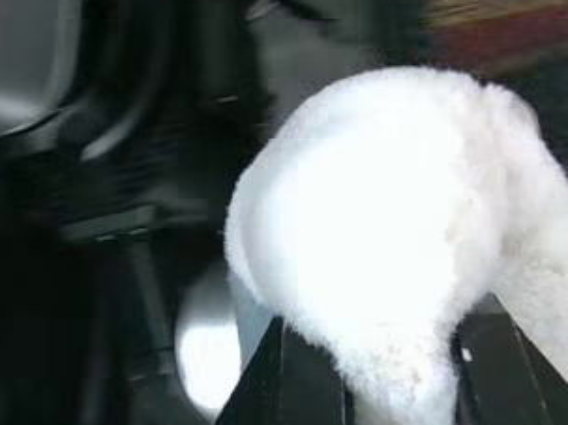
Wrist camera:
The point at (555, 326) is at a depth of 9.4 cm.
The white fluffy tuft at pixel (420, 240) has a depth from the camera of 7.7 cm.
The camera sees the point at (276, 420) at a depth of 7.0 cm.
